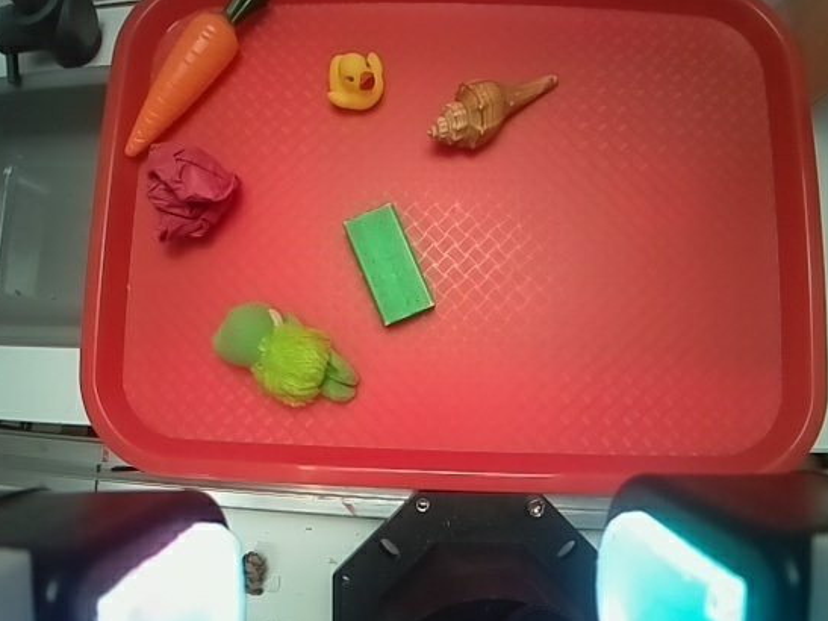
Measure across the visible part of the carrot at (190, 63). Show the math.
Physical span ≈ 3.0 cm
Endpoints: (169, 50), (214, 79)
Apparent span = √((214 - 169)² + (79 - 50)²) = 54 px
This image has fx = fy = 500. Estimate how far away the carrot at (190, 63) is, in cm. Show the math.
Distance = focal length · physical span / apparent span = 500 · 3.0 / 54 = 27.8 cm
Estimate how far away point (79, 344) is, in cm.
30.1
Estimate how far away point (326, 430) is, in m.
0.281
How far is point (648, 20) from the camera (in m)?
0.289
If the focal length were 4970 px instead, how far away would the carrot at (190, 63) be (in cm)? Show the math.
Distance = focal length · physical span / apparent span = 4970 · 3.0 / 54 = 276.1 cm
